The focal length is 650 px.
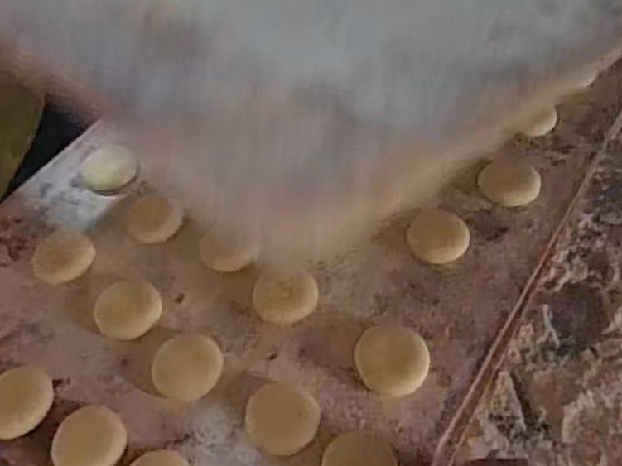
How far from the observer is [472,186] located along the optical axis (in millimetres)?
550

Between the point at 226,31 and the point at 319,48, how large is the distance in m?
0.064

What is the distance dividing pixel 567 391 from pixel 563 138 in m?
0.223

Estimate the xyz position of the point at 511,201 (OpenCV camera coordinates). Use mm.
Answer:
(164, -27, 543)

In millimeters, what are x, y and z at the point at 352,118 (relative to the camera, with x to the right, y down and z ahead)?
(23, -64, 365)

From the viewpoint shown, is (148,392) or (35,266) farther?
(35,266)

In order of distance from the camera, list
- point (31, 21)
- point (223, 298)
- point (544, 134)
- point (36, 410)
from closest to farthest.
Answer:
point (31, 21) → point (36, 410) → point (223, 298) → point (544, 134)

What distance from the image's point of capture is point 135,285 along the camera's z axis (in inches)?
20.11

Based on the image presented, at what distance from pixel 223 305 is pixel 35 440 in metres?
0.158

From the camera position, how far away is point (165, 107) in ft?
1.166

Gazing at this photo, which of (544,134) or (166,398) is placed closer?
(166,398)

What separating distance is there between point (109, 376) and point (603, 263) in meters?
0.414

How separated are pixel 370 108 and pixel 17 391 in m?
0.314

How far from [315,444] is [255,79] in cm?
23.6

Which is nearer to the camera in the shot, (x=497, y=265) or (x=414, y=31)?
(x=414, y=31)

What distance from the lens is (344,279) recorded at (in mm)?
505

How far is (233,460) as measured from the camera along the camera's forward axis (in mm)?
430

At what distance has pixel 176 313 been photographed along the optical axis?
19.69 inches

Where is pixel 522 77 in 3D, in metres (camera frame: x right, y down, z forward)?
(0.131, -0.097, 0.408)

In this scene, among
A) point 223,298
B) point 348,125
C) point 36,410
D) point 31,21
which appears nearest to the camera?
point 348,125

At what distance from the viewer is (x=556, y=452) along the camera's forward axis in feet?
1.553

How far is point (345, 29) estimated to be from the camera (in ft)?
1.431

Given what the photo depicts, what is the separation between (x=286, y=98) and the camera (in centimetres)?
37.4
